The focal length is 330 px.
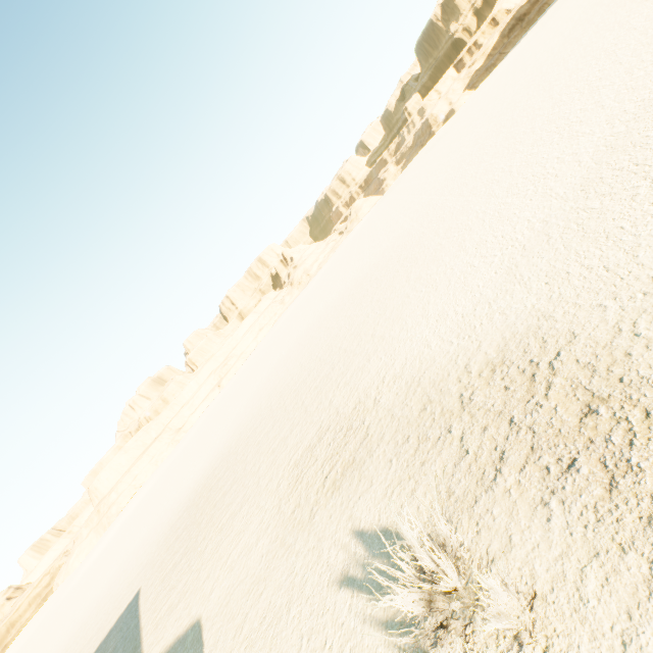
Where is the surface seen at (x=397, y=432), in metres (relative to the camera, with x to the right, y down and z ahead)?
(1.80, 2.68, 8.28)

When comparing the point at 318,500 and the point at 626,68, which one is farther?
the point at 626,68

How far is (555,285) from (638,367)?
10.1ft

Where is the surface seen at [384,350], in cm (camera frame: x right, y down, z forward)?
(226, 94, 1281)

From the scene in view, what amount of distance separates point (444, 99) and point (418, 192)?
188 ft

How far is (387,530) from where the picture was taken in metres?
6.32

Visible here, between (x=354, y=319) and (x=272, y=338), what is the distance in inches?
1961

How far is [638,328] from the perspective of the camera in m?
4.98

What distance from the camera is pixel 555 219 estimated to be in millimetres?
9055

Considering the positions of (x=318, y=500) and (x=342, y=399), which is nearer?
(x=318, y=500)

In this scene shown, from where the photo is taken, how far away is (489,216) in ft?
44.1

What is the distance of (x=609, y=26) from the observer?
1858 cm

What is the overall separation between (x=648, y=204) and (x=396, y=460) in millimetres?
7444

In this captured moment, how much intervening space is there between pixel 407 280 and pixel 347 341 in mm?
4624

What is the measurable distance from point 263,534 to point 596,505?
9.54 m

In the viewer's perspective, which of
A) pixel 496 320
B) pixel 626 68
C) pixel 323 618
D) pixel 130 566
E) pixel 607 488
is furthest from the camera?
pixel 130 566

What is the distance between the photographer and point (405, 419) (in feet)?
27.4

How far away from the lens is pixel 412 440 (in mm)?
7562

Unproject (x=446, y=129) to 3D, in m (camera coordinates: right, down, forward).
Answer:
(24.69, -40.67, 67.25)

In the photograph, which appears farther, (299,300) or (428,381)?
(299,300)

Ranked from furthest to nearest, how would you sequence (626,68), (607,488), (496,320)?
(626,68)
(496,320)
(607,488)

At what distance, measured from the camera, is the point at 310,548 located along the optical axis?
312 inches

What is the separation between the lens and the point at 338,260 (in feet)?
222
